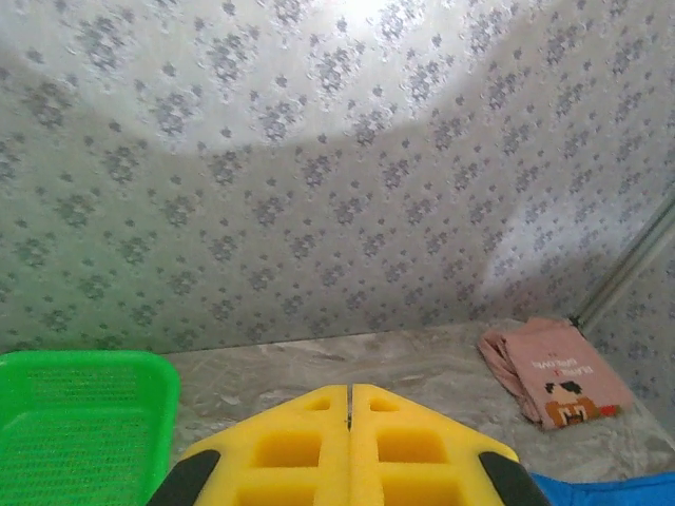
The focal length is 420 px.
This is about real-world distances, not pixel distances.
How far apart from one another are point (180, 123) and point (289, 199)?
167mm

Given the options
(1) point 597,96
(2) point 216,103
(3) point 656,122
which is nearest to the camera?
(2) point 216,103

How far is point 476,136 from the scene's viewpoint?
0.58 meters

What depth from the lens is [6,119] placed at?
0.41 meters

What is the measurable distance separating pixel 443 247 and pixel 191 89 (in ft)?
1.52

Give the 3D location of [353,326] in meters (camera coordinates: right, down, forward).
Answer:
(0.021, 0.139, 0.794)

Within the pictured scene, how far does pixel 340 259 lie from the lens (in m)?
0.67

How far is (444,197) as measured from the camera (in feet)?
2.09

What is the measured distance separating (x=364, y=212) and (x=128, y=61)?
0.35 meters

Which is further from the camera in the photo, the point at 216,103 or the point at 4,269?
the point at 4,269

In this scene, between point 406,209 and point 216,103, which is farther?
point 406,209

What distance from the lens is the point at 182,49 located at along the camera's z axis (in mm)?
409

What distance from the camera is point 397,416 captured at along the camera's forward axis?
0.244 feet

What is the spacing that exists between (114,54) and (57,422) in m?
0.50

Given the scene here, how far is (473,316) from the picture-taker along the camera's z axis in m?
0.89

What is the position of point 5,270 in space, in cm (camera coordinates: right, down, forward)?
(-42.7, 2.1, 51.9)

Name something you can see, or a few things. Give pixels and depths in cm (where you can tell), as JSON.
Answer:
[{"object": "salmon-pink t-shirt", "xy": [554, 370], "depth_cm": 80.1}, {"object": "green mesh basket", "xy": [74, 422]}]

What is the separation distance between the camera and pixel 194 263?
592mm
